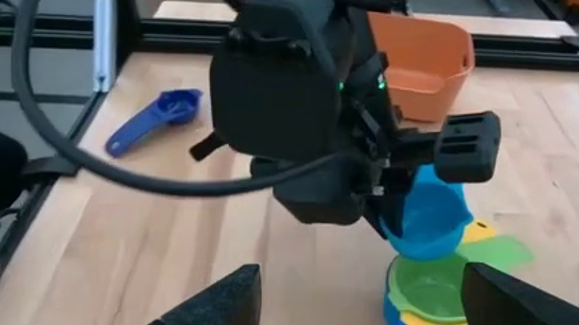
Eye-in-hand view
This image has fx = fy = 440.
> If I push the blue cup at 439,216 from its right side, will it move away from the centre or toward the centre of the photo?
toward the centre
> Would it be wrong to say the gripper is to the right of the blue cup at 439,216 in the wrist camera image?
yes
